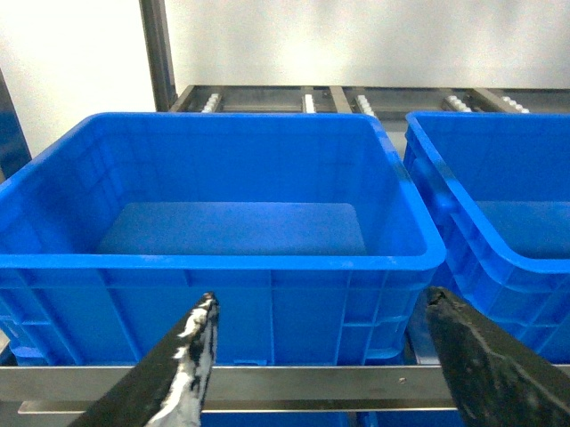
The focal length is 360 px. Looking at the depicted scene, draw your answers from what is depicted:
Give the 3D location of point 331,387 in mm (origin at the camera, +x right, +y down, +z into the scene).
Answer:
(42, 175, 383)

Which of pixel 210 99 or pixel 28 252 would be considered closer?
pixel 28 252

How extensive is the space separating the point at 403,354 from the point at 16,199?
43.1cm

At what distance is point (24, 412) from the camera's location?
39.7 centimetres

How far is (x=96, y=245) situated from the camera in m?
0.518

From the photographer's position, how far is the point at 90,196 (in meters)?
0.504

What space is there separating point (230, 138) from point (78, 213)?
0.231 m

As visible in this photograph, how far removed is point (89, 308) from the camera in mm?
314

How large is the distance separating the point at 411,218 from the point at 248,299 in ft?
0.555

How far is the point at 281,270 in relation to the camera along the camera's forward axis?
28.2 centimetres

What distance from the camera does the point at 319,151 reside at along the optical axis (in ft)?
1.810

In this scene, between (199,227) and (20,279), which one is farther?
(199,227)

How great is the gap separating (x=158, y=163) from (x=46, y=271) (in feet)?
1.001

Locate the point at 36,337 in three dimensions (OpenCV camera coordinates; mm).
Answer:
(-241, 107, 338)

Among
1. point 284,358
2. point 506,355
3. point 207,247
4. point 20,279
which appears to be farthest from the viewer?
point 207,247

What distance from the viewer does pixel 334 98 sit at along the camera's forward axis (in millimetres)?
1002

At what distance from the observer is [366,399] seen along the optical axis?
0.398m
